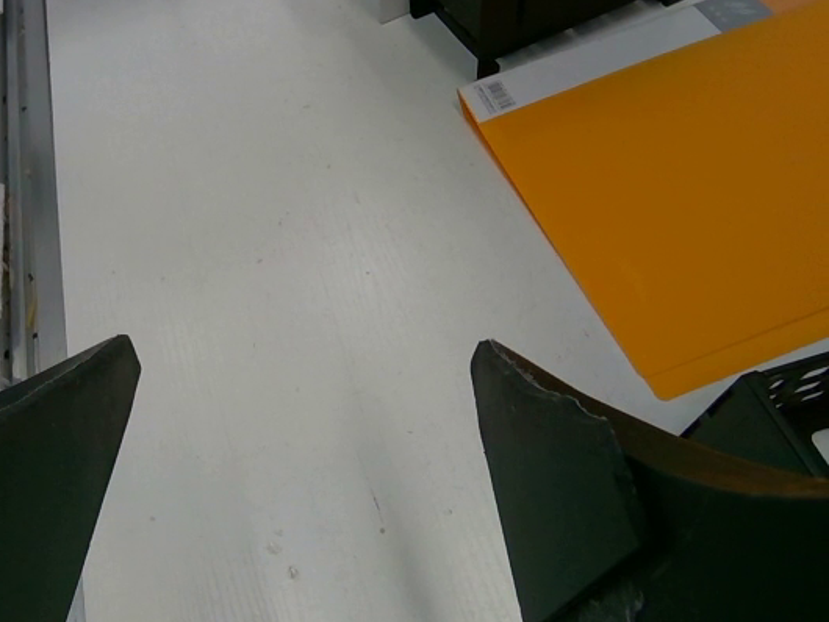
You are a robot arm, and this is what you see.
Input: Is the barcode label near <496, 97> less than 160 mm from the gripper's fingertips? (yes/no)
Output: No.
